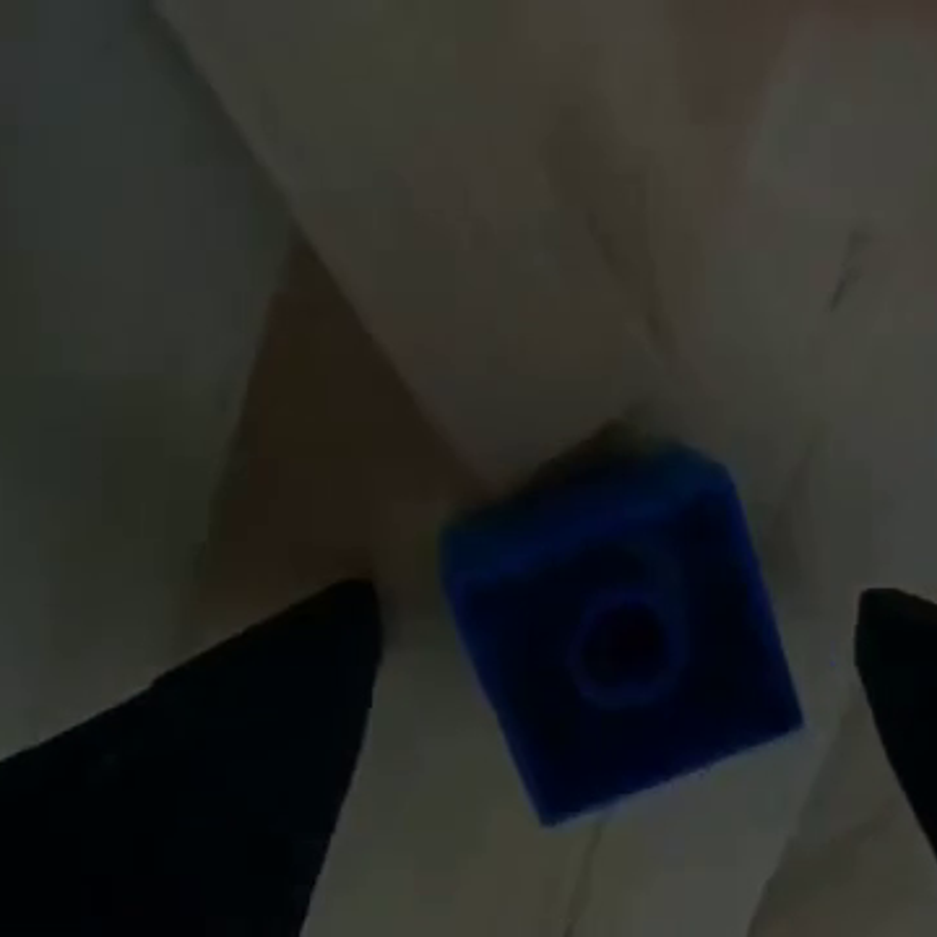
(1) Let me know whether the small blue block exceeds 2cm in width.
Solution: yes
